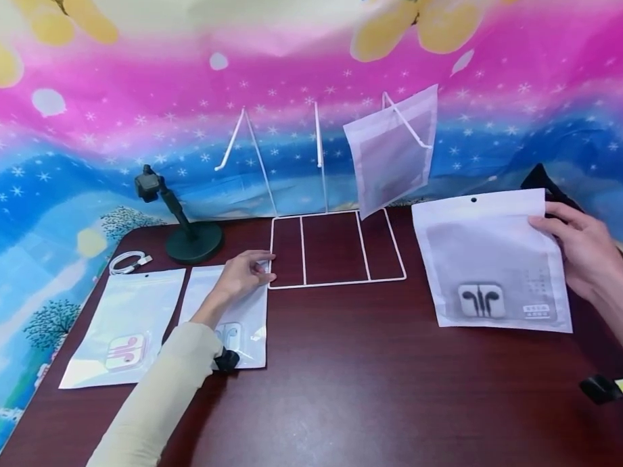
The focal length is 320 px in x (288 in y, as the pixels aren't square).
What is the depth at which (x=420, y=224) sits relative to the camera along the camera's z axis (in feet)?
1.628

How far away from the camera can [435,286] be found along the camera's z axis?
0.517 metres

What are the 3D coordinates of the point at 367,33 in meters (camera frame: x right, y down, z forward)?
(0.073, -0.290, 0.422)

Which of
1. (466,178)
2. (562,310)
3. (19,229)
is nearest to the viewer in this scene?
(562,310)

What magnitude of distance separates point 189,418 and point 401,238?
1.663 ft

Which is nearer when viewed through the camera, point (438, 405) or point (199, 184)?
point (438, 405)

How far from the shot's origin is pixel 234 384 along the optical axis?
48.8cm

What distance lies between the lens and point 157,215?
73.4 centimetres

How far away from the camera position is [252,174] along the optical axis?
65.5 cm

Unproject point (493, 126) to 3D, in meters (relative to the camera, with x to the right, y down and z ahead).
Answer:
(0.318, -0.209, 0.581)

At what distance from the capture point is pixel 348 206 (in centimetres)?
72.7

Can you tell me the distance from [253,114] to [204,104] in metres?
0.082

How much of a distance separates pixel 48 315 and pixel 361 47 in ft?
2.334

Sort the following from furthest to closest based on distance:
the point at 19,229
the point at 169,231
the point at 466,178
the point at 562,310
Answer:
the point at 169,231 > the point at 466,178 > the point at 19,229 > the point at 562,310

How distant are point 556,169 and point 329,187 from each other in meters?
0.449

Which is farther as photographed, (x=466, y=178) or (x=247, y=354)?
(x=466, y=178)

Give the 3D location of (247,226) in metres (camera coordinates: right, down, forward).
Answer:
(-0.154, -0.020, 0.767)

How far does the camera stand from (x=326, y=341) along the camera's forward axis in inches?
20.82

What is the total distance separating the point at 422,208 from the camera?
0.492 metres

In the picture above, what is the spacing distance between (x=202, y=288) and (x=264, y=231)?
21.8 centimetres

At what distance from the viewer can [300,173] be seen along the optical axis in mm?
681

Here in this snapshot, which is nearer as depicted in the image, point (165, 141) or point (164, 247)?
point (165, 141)

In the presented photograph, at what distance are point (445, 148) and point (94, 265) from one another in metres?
0.766
